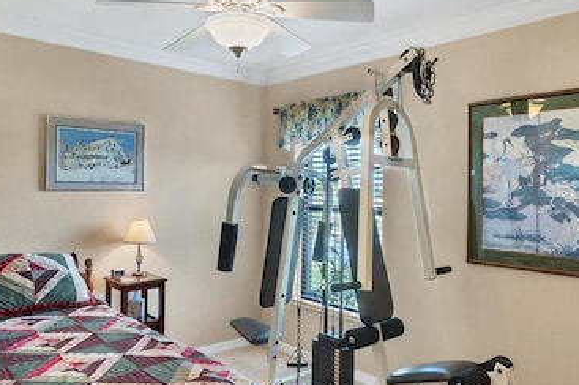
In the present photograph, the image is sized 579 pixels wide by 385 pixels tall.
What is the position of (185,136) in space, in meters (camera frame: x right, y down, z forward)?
(-0.87, -0.47, 3.84)

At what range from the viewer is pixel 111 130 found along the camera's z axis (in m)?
3.40

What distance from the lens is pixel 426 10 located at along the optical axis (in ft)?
9.09

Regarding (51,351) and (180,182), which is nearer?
(51,351)

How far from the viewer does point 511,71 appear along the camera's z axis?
2.67 meters

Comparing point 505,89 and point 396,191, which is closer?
point 505,89

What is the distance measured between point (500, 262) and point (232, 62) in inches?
104

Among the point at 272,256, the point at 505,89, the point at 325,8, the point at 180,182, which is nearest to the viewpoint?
the point at 325,8

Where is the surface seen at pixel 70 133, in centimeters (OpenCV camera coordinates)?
(-154, -42, 322)

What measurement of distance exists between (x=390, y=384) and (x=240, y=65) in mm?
2831

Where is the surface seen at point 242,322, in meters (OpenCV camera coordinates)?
(-0.33, 0.91, 3.25)

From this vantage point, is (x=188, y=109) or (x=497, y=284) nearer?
(x=497, y=284)

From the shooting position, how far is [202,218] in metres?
3.95

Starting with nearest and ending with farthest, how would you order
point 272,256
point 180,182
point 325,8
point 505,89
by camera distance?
point 325,8 → point 505,89 → point 272,256 → point 180,182

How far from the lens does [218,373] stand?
183 cm

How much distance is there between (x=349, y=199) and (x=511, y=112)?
1.07 metres

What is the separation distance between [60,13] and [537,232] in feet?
10.3

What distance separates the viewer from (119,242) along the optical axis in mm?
3492

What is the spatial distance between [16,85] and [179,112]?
1.18m

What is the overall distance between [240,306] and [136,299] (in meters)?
1.16

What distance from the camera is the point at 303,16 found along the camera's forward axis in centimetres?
201

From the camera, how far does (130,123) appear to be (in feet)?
11.5

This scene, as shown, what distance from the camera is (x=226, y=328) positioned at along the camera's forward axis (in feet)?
13.5
